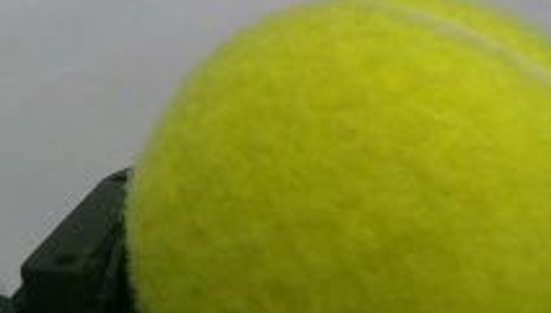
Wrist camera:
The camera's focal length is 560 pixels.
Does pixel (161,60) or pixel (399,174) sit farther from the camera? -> pixel (161,60)
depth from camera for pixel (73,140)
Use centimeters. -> 21.7 cm
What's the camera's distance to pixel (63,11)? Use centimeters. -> 24.1 cm
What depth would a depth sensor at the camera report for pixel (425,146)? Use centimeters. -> 5.5 cm
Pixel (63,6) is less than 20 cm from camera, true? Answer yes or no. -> no
